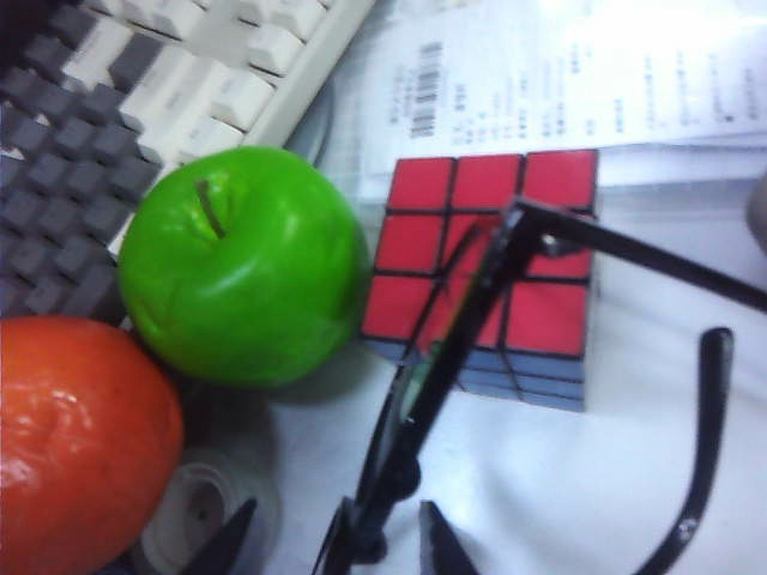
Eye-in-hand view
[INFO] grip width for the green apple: 3 inches
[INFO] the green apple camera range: 6 inches
